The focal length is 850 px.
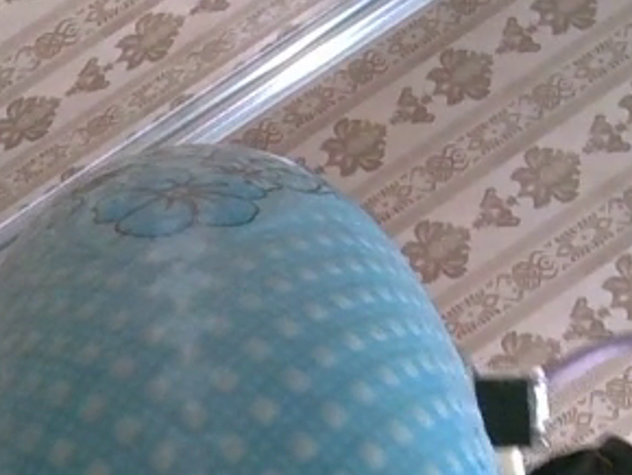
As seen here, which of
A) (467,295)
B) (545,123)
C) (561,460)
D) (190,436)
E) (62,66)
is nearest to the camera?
(190,436)

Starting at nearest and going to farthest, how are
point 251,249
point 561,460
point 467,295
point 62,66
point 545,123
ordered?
point 251,249
point 561,460
point 62,66
point 467,295
point 545,123

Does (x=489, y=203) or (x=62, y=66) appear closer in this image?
(x=62, y=66)

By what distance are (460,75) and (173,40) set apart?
1.028ft

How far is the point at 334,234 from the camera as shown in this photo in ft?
0.330

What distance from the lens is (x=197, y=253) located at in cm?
9.1

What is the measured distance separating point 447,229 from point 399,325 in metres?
0.797

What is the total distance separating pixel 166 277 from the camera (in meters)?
0.087

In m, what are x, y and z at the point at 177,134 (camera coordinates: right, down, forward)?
(-0.148, -0.109, 0.904)

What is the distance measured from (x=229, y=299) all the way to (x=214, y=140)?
2.789ft

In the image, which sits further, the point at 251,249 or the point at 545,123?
the point at 545,123

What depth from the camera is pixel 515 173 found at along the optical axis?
35.32 inches

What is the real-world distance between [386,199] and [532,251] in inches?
6.02

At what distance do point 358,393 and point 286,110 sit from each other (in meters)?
0.872

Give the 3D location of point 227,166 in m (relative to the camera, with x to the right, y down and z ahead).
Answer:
(-0.011, -0.009, 0.108)

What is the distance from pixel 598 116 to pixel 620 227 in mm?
121

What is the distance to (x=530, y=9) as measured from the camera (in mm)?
960

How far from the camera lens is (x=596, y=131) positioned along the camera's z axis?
2.974 feet

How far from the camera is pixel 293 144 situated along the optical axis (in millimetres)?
923

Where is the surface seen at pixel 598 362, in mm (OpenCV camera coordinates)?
(261, 119, 817)

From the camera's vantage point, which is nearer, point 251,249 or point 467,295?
point 251,249

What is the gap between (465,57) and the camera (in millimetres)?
945

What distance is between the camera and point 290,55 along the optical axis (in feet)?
3.052
